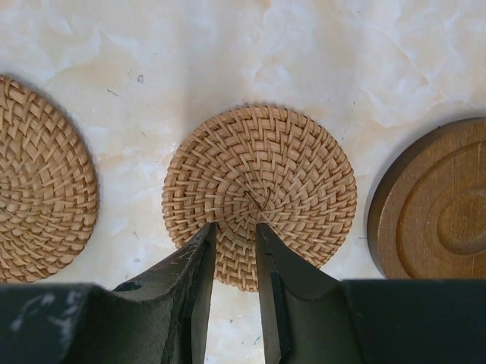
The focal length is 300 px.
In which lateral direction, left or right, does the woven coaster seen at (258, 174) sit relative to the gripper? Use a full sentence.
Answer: Aligning the TCP with the woven coaster seen at (258, 174) requires a shift to the right.
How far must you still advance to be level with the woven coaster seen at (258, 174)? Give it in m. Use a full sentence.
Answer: Along where the gripper points, the separation between its tips and the woven coaster seen at (258, 174) is 0.017 m.
